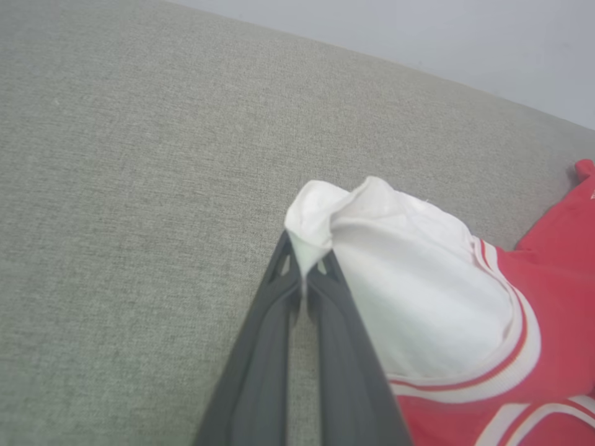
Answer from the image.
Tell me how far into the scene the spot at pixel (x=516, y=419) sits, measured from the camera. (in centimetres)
The camera is 15.7 cm from the spot at pixel (x=516, y=419).
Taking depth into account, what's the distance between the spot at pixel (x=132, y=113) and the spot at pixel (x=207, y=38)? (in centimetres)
They're about 14.9 cm apart.
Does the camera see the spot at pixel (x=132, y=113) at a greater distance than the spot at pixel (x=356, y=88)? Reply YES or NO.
NO.
